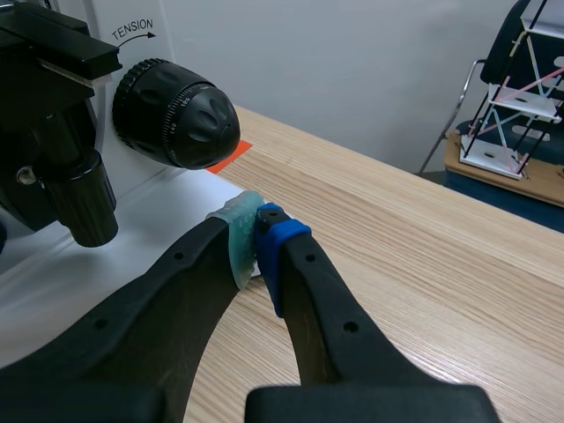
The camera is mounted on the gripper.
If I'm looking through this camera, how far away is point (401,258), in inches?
11.9 in.
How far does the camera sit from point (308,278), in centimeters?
8.1 cm.
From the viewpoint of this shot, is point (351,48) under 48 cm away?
no
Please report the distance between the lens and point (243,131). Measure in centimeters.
Approximately 43.0 cm.
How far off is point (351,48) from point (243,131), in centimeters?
My estimate is 86.6 cm.
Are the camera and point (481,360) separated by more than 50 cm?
no
